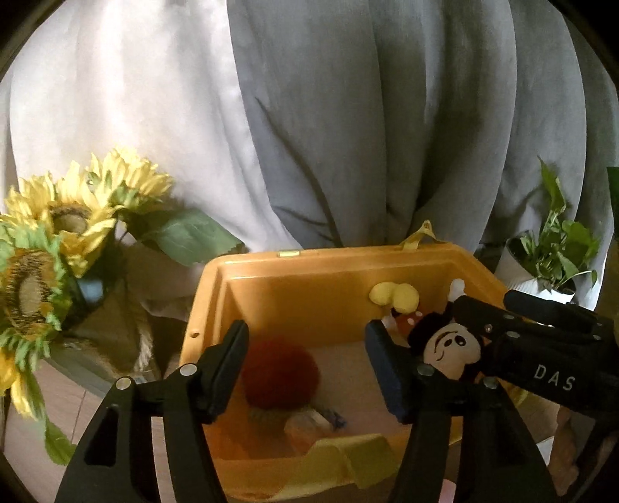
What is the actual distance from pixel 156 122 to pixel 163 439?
1.079ft

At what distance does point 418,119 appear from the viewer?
0.20 m

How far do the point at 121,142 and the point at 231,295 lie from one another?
8.41 inches

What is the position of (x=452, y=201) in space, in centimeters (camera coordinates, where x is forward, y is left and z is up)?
(24.1, -17.7, 7.4)

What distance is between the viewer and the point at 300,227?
34.2 centimetres

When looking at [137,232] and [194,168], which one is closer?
[137,232]

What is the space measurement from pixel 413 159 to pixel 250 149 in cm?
19.8

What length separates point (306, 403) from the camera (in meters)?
0.20

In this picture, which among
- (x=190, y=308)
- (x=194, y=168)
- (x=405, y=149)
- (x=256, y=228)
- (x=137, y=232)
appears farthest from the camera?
(x=190, y=308)

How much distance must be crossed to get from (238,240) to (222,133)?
11.7cm

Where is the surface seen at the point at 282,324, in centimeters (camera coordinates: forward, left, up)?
(25.0, 2.6, -6.6)

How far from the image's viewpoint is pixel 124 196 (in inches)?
5.17

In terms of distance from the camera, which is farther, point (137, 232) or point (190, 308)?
point (190, 308)

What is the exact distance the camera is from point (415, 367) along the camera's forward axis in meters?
0.08

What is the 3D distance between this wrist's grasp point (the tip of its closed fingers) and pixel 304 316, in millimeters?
119

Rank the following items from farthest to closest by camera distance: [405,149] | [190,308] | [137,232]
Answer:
[190,308] > [405,149] > [137,232]

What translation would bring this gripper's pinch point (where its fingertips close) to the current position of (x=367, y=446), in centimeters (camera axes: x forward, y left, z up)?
(-5.8, -2.5, -3.9)

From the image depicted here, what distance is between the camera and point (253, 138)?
0.27 metres

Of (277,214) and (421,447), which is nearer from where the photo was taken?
(421,447)

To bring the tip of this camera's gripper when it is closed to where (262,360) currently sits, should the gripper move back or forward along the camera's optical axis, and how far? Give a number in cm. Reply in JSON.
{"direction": "forward", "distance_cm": 8.2}

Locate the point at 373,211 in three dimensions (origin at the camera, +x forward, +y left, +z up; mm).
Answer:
(268, -79, 61)

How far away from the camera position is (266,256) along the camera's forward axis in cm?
21.9

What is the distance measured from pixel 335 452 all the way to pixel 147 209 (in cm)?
21.3

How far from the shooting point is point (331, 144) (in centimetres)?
21.3

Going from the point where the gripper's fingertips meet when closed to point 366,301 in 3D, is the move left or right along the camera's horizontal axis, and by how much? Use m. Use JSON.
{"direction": "right", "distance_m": 0.066}

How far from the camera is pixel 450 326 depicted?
7.38 inches

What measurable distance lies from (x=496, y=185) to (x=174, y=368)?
476 mm
